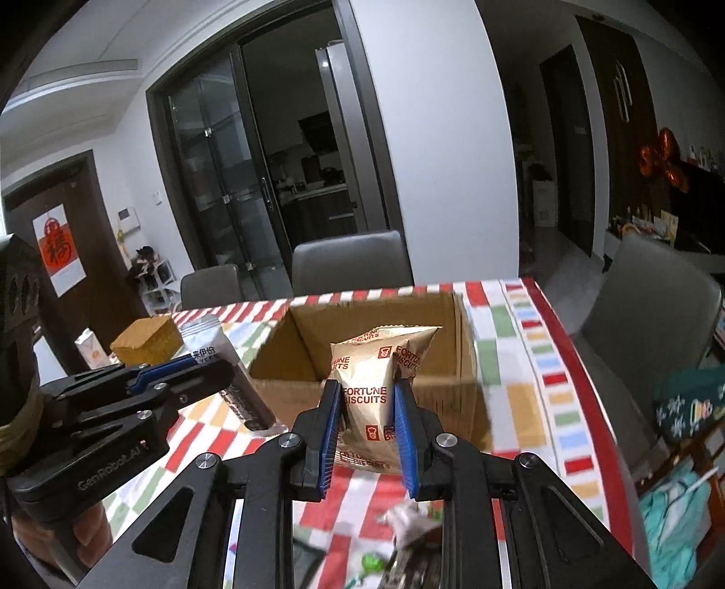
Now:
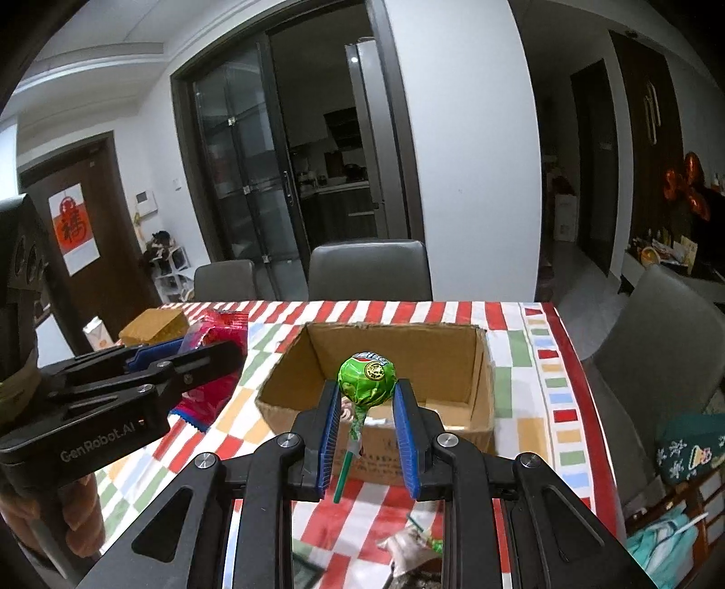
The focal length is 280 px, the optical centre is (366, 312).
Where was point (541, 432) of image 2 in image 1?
[532, 396]
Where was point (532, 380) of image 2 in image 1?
[518, 349]
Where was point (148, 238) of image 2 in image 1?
[133, 254]
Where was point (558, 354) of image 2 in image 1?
[541, 324]
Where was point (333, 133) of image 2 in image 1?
[308, 139]
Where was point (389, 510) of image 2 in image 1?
[386, 484]
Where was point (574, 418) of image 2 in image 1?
[565, 380]
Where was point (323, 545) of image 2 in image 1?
[323, 526]
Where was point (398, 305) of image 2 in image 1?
[380, 291]
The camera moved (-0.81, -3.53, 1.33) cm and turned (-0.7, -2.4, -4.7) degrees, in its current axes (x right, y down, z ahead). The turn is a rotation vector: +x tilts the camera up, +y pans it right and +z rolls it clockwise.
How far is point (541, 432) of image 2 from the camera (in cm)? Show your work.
Match in image 1: (532, 396)
Lens distortion: too large to triangulate
Depth by eye ≈ 31.3 cm
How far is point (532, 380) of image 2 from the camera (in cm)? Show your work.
Match in image 1: (518, 349)
Lens distortion: too large to triangulate
Depth by eye ≈ 39.7 cm
